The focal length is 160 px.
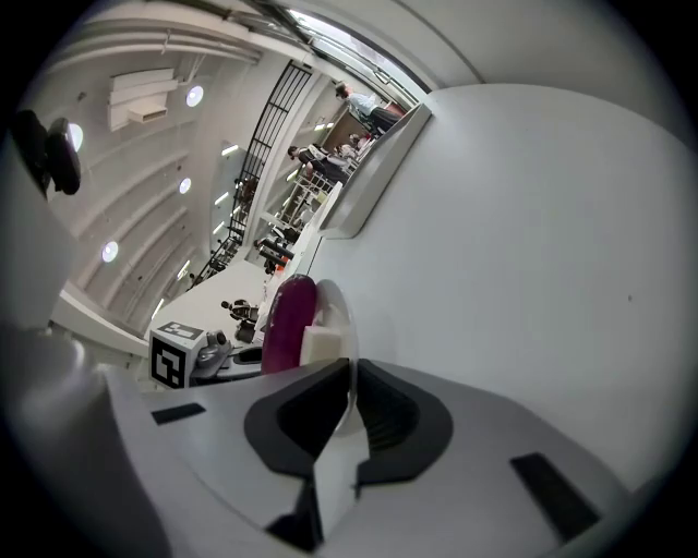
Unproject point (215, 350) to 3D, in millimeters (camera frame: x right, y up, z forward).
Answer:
(-167, -88, 156)

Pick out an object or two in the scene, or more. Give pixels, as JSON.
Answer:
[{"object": "small white block", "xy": [323, 341]}]

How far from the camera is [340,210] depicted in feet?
1.57

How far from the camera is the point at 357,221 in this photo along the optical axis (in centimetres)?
26.8

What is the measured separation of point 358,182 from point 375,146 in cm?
15.1

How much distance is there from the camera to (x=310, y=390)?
73mm

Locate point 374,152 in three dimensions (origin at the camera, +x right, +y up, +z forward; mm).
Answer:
(75, 418, 460)

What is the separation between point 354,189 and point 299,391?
527 mm

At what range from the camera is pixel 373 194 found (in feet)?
0.86

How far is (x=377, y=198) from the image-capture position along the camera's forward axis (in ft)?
0.88

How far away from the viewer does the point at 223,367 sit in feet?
0.47

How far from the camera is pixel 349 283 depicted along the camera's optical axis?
220 mm

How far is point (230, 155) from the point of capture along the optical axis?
3.71 meters
